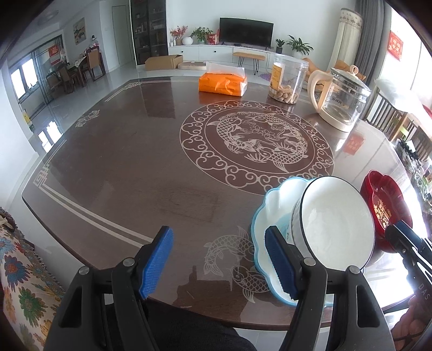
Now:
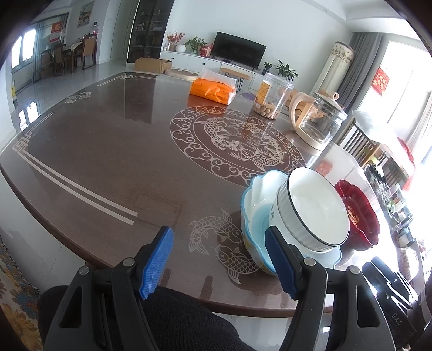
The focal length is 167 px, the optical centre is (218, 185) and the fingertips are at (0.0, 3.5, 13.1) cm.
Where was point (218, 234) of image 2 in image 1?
[233, 253]
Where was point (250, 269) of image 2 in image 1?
[265, 288]
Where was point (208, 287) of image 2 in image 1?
[222, 307]
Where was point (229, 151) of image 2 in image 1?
[245, 153]
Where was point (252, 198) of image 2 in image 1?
[268, 215]
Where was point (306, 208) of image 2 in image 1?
[327, 221]
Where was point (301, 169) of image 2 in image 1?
[321, 179]
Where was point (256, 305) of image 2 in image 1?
[270, 322]
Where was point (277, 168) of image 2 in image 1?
[299, 166]
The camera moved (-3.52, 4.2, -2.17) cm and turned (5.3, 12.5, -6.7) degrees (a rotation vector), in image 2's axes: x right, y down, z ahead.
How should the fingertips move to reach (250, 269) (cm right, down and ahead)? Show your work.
Same point in image 1: (265, 288)
Lens distortion: too large to triangulate
Depth by eye ≈ 19.2 cm
Right of the camera ≈ 4.1 cm
Down from the camera ≈ 10.8 cm
From the fingertips = (right, down, depth) - fingertips = (4.1, 10.8, 19.2) - (0.0, 3.5, 13.1) = (4.1, 7.3, 6.1) cm
Is that point where the fingertips would close? no
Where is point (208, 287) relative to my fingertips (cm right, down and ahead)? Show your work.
Same point in image 1: (222, 307)
Lens distortion: too large to triangulate
Depth by eye ≈ 16.5 cm
Right of the camera ≈ -1.2 cm
Down from the camera ≈ 11.7 cm
From the fingertips = (right, down, depth) - fingertips = (-1.2, 11.7, 16.5) - (0.0, 3.5, 13.1) = (-1.2, 8.2, 3.4) cm
Is that point where the fingertips would close? no
